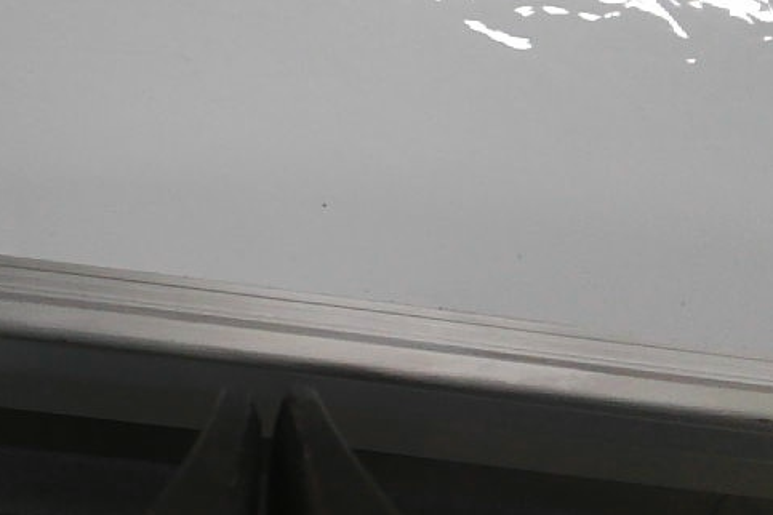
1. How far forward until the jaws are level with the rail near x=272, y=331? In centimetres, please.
7.6 centimeters
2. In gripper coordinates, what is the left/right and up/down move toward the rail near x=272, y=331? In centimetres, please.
0.2 centimeters to the right / 2.3 centimeters down
